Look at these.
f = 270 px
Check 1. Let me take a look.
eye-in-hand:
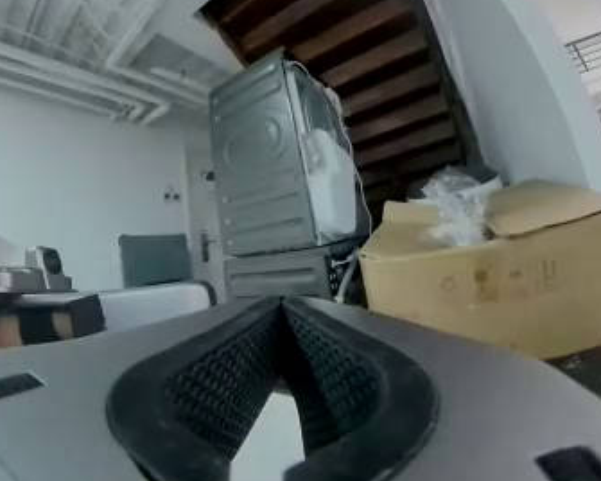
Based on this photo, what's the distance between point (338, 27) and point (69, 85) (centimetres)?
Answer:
Roughly 211cm
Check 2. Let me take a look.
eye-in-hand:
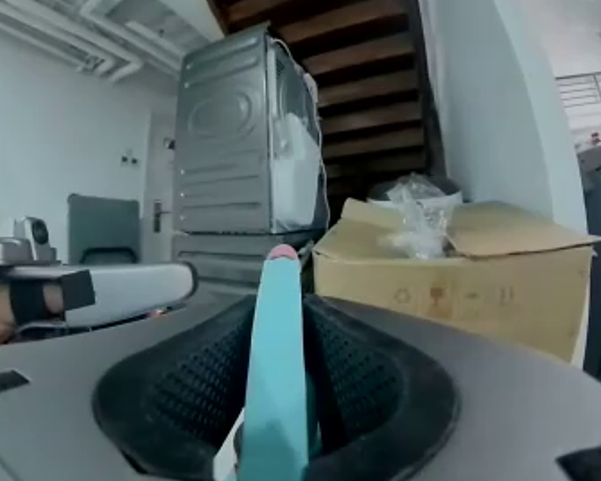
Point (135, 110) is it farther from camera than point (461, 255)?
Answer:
Yes
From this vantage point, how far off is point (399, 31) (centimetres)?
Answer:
Roughly 139cm
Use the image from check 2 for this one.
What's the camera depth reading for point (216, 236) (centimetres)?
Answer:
Roughly 99cm
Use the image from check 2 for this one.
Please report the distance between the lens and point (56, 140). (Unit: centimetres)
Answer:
Roughly 156cm
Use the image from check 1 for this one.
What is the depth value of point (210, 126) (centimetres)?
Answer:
Roughly 117cm
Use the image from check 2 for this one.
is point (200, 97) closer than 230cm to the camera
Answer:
Yes
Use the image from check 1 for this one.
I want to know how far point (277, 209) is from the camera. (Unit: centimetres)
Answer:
Roughly 102cm
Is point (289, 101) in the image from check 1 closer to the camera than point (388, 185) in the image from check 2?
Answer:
Yes
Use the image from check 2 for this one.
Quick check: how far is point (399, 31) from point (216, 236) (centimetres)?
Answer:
Roughly 172cm
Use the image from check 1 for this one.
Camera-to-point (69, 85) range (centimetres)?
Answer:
Roughly 146cm
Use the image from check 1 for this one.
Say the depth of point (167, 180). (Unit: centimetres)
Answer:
Roughly 244cm
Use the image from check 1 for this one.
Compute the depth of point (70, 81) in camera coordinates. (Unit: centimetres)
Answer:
Roughly 144cm
